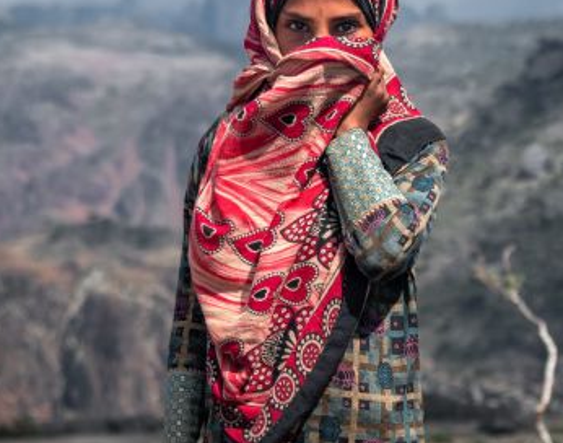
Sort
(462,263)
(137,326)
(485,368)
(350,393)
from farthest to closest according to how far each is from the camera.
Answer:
(137,326) > (462,263) > (485,368) > (350,393)

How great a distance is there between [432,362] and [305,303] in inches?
1560

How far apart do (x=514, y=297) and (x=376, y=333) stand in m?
5.33

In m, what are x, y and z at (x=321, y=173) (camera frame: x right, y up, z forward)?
(0.08, 0.10, 2.27)

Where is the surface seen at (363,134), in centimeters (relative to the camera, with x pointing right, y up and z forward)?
(16, 17, 224)

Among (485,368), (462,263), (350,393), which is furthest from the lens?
(462,263)

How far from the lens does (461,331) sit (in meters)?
42.2

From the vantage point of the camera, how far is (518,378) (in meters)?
37.3

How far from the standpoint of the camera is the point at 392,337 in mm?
2221

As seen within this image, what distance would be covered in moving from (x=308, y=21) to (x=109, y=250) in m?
66.5

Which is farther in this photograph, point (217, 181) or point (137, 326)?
point (137, 326)

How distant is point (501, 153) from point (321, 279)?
5623cm

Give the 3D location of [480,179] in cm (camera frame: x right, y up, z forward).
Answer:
(981, 204, 5535)

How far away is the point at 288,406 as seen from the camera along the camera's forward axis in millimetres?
2122

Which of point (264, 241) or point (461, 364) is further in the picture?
point (461, 364)

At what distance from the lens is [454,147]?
6252 cm

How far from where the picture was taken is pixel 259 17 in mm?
2421

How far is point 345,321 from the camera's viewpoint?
2153mm

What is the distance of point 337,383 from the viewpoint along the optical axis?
2.16 metres

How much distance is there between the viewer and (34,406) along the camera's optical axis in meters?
63.0

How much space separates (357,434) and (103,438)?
25363 mm

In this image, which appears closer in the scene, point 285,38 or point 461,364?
point 285,38

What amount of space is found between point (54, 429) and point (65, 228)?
42.1 meters
